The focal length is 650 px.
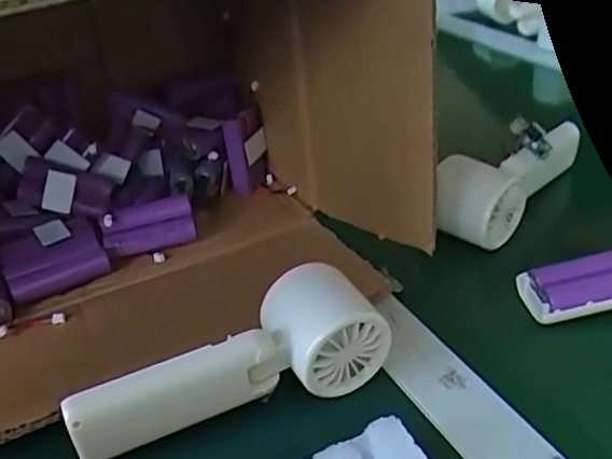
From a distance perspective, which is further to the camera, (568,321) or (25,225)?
(25,225)

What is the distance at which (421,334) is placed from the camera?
0.398m

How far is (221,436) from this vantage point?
349mm

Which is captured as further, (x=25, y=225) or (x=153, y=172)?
(x=153, y=172)

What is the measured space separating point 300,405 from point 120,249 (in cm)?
18.6

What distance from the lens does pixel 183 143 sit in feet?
1.655

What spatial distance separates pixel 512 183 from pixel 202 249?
0.735 feet

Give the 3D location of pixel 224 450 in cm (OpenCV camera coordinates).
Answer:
(-4.4, 11.9, 34.8)

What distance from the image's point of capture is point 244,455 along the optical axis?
0.348 meters

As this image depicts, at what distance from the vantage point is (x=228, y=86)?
0.567m

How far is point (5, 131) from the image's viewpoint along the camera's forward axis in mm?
486

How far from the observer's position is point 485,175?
44.5cm

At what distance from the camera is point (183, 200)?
0.475m

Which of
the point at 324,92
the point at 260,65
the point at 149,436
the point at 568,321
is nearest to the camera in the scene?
the point at 149,436

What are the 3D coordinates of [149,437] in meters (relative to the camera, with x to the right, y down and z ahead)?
(-0.079, 0.105, 0.326)

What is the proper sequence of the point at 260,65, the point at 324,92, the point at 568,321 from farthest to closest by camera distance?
the point at 260,65 > the point at 324,92 > the point at 568,321

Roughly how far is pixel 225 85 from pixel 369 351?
305 mm

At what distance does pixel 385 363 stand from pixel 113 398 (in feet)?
0.480

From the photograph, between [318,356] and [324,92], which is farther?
[324,92]

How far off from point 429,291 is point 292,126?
0.168 meters

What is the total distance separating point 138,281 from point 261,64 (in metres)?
0.203

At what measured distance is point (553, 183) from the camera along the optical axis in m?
0.544

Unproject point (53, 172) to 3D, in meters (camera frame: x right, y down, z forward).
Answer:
(-0.190, -0.042, 0.487)
